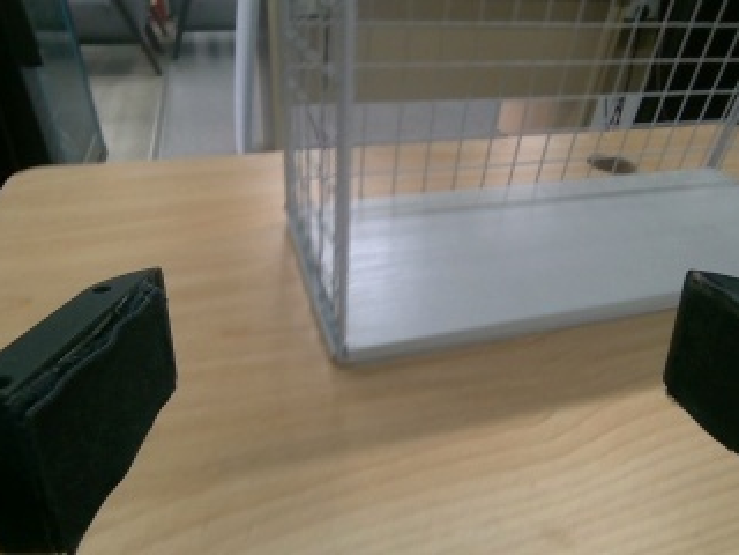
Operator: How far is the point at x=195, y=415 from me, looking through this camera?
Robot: 239 millimeters
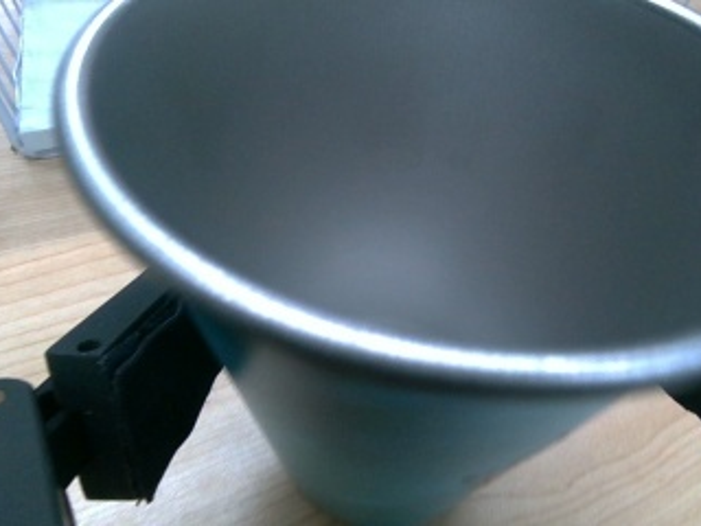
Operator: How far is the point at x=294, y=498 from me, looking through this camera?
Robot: 133 millimeters
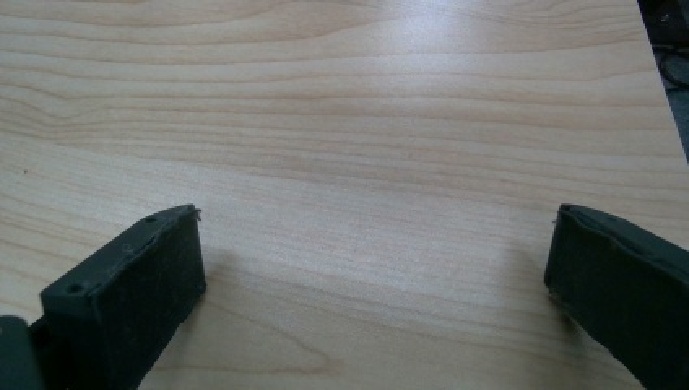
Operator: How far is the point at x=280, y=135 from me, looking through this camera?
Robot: 142 millimeters
